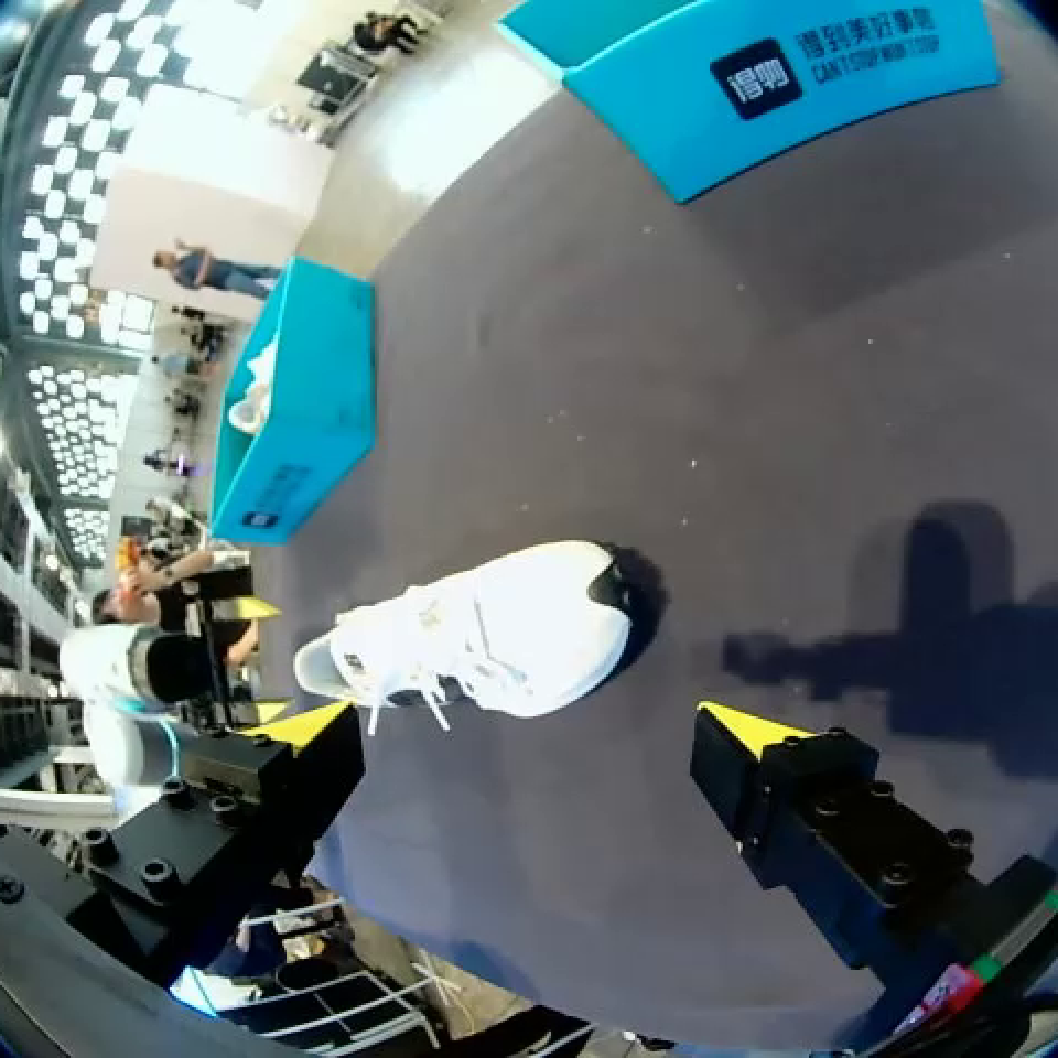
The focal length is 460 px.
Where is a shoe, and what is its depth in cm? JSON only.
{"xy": [521, 633], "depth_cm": 25.5}
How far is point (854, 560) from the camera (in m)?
0.19
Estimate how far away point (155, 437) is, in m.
5.69
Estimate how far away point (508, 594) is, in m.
0.26
